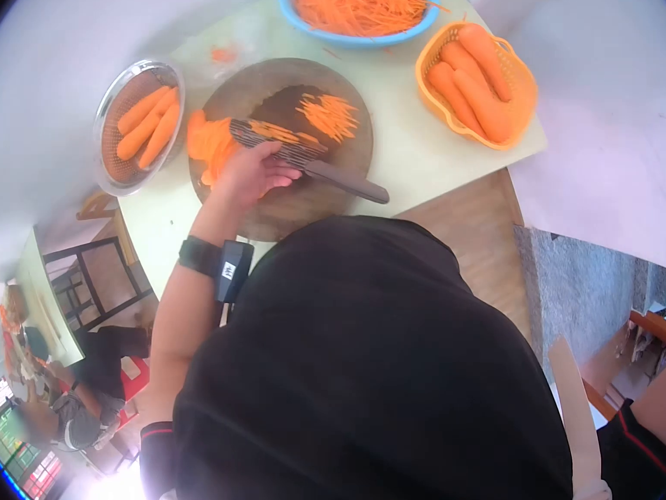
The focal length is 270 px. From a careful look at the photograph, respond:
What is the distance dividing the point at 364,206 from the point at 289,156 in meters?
0.169

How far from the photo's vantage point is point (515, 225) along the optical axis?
1166mm

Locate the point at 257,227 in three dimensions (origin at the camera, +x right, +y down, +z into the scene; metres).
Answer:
(-0.132, -0.039, 0.450)

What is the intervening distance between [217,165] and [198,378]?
339 millimetres

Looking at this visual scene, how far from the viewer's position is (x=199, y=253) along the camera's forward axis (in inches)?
10.88

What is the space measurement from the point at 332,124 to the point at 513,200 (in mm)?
1197

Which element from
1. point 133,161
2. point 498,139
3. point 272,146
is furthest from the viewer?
point 133,161

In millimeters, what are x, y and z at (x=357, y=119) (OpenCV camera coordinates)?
(39, -220, 409)

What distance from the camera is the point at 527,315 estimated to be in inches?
49.79

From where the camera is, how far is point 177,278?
268 millimetres

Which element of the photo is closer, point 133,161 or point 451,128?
point 451,128

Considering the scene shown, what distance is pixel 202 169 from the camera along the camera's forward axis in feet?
1.415

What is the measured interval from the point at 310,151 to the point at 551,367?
195.6 cm

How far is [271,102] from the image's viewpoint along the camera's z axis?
3.808ft

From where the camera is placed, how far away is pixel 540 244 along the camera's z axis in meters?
1.066

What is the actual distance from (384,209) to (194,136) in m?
0.376

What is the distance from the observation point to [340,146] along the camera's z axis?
429 mm

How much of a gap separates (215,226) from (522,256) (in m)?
1.473

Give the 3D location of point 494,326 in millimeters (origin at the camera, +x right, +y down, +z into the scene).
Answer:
(124, 60, 172)

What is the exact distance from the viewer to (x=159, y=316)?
252mm

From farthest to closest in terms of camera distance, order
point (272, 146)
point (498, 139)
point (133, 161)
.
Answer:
point (133, 161) → point (498, 139) → point (272, 146)

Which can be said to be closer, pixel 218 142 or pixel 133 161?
pixel 218 142
